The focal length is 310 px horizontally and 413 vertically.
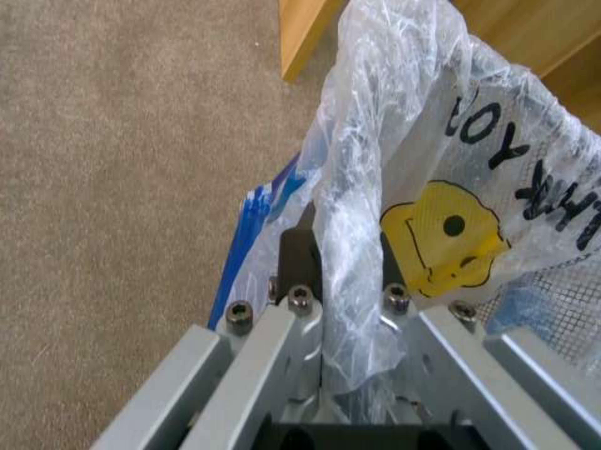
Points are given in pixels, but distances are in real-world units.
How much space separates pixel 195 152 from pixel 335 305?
42.6 cm

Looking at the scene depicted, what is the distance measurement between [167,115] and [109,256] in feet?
0.603

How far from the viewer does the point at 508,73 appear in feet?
0.489

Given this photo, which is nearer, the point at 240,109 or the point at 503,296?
the point at 503,296

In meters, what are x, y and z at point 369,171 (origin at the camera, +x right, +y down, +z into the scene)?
(0.027, -0.016, 0.116)

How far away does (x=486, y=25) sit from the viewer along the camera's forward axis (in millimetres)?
1011

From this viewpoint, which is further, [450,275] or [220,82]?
[220,82]

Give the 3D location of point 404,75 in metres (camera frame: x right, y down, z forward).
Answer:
(0.048, -0.052, 0.137)

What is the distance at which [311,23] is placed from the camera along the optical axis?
55.0 centimetres

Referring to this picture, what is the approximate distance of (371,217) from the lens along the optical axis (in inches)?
4.30

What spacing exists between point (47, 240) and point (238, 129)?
0.295m

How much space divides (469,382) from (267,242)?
104mm

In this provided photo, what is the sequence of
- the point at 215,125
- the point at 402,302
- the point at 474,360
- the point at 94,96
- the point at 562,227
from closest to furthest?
1. the point at 474,360
2. the point at 402,302
3. the point at 562,227
4. the point at 94,96
5. the point at 215,125

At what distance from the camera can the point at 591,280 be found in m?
0.189

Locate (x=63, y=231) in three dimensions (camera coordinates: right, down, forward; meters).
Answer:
(-0.282, 0.004, 0.363)

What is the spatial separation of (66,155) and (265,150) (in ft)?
0.954

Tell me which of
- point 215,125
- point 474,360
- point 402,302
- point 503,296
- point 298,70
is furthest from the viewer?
point 298,70

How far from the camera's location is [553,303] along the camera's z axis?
208 millimetres

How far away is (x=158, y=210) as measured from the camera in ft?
1.395

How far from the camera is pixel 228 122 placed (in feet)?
1.714

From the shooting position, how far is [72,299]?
351 millimetres

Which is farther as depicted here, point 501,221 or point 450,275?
point 450,275

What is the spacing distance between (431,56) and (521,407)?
12.0 centimetres
